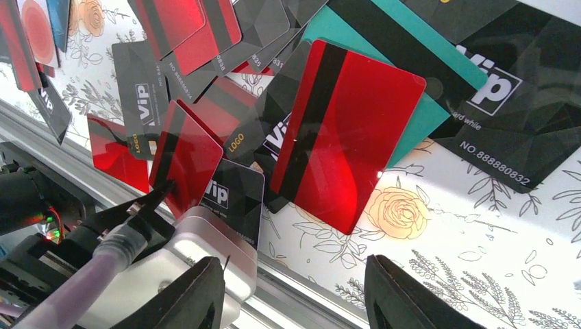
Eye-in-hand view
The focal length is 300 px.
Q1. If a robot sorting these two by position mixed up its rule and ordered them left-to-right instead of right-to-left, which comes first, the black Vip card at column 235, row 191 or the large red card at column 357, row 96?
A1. the black Vip card

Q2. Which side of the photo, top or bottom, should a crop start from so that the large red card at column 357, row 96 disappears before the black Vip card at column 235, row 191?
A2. top

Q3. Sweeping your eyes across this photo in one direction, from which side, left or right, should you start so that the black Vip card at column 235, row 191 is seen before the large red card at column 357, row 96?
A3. left

